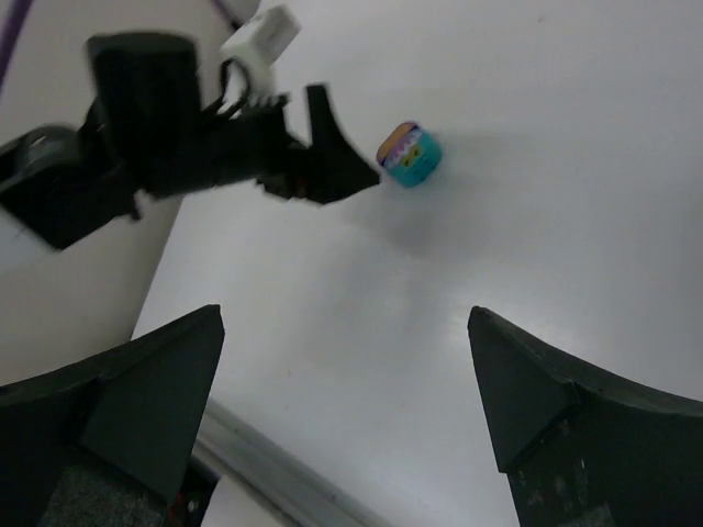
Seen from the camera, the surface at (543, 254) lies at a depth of 400 millimetres.
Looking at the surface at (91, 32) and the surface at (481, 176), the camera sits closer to the surface at (481, 176).
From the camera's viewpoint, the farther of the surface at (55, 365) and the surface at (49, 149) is the surface at (55, 365).
